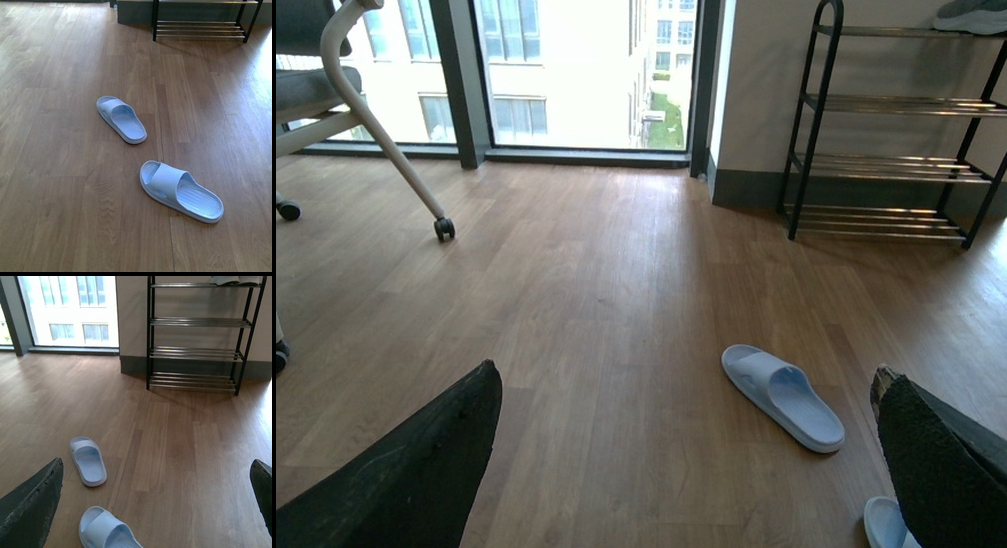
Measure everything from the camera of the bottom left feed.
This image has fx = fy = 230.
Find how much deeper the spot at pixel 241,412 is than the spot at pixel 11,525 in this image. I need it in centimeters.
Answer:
102.9 cm
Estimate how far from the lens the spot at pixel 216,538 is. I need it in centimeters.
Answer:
57.7 cm
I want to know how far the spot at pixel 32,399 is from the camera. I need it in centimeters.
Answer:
119.1 cm
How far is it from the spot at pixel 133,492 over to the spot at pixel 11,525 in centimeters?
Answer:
67.6 cm
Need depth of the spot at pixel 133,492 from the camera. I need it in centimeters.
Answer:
70.2 cm
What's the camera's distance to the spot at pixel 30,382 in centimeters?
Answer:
137.4 cm
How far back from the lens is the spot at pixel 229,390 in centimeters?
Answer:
126.4 cm
